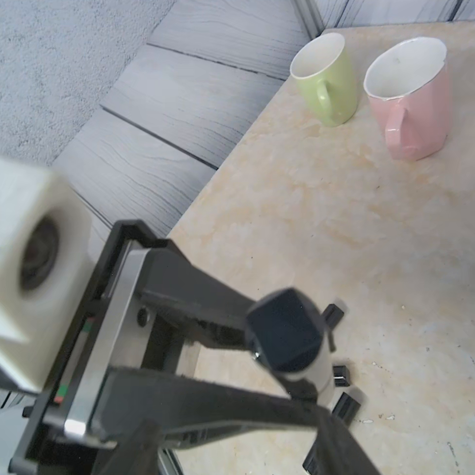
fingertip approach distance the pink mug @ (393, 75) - 35.2 centimeters
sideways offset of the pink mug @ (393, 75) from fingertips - right 17.5 centimeters
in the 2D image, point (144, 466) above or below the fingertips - below
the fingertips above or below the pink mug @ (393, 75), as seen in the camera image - below
